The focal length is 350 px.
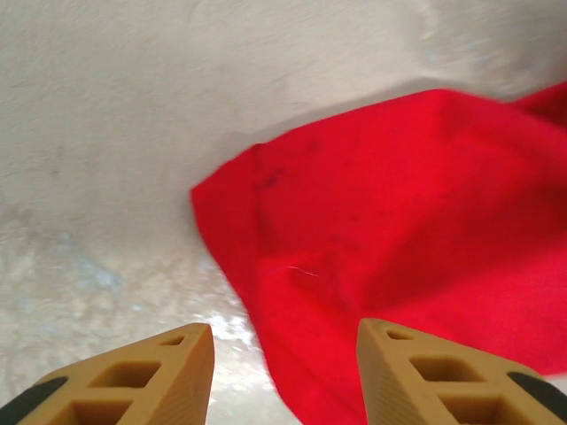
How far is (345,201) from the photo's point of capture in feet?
0.532

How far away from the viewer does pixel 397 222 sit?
0.166 m

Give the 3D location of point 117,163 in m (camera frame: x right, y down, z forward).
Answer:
(-0.073, -0.021, 0.154)

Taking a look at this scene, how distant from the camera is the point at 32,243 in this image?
149 mm

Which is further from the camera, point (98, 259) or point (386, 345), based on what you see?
point (98, 259)

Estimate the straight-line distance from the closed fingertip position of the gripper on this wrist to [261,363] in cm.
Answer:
8.6

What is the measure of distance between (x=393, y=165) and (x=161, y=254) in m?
0.117

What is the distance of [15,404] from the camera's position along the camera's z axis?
58 mm

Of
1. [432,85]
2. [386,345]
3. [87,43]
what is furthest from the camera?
[432,85]

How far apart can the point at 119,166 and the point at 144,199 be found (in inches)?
0.72

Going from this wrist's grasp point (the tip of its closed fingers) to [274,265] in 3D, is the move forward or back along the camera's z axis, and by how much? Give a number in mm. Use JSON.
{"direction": "forward", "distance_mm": 65}

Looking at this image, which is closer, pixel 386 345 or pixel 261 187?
pixel 386 345

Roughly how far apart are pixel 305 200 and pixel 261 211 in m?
0.021

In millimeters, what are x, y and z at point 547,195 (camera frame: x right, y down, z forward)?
(126, -7, 161)

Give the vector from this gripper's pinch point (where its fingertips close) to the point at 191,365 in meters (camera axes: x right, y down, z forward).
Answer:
(-0.020, 0.000, -0.019)

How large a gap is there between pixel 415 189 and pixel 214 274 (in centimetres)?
10.4

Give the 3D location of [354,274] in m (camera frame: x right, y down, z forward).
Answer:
(0.036, 0.031, 0.164)

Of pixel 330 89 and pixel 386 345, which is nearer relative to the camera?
pixel 386 345

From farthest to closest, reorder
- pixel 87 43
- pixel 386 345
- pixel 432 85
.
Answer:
pixel 432 85, pixel 87 43, pixel 386 345

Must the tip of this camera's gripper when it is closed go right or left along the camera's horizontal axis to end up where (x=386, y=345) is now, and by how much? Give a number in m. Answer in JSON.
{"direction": "right", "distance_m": 0.022}

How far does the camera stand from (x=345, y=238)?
0.163 meters

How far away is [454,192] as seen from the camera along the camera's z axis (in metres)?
0.168

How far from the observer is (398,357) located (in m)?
0.070

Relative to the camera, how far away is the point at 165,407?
60 millimetres

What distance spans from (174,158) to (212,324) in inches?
3.15

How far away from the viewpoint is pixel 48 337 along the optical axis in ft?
0.494

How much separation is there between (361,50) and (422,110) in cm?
4.3
